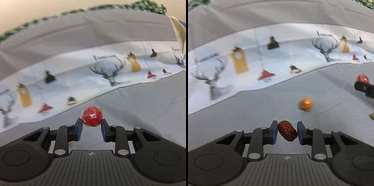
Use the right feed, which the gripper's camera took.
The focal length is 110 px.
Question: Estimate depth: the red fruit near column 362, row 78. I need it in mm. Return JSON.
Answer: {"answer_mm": 198}

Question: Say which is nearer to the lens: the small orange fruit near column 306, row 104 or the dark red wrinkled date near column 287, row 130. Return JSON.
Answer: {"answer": "dark red wrinkled date"}

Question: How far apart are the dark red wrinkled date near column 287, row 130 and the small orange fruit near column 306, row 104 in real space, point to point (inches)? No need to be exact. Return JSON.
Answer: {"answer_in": 9}

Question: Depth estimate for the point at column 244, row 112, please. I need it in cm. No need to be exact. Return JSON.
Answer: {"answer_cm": 36}

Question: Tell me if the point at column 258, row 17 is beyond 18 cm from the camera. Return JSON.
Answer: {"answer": true}

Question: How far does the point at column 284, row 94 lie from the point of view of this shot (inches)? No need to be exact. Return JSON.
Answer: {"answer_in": 16}

